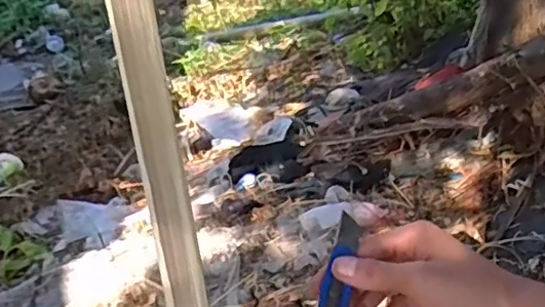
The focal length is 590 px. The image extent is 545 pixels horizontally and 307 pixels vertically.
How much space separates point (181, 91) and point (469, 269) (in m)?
2.121

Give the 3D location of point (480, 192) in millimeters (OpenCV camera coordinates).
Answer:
(448, 82, 1227)

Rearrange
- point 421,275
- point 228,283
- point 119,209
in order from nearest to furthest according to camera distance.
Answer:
point 421,275, point 228,283, point 119,209

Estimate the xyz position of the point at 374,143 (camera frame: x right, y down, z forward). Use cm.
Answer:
(25.7, -2.7, 149.2)

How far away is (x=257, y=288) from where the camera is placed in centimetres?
117.7

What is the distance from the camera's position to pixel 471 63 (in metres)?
1.547

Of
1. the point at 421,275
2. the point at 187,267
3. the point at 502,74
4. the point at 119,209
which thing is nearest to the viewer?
the point at 187,267

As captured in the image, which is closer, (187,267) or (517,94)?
(187,267)

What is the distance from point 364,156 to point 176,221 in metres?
1.258

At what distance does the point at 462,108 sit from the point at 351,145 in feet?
1.063

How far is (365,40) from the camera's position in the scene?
7.844 ft

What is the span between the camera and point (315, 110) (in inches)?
73.05

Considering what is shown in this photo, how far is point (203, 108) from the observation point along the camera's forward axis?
2271 millimetres

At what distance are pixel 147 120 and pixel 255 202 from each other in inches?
45.63

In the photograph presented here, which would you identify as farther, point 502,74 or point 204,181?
point 204,181

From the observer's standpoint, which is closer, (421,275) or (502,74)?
(421,275)

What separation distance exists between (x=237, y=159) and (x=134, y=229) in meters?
0.319

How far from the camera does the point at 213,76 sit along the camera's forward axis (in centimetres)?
280.3

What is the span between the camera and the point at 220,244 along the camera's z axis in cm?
131.1

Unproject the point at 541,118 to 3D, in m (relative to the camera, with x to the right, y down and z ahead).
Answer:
(0.522, -0.072, 1.090)

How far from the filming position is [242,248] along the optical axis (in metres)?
1.287

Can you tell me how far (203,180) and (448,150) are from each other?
2.424 feet

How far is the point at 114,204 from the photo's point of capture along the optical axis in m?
1.789
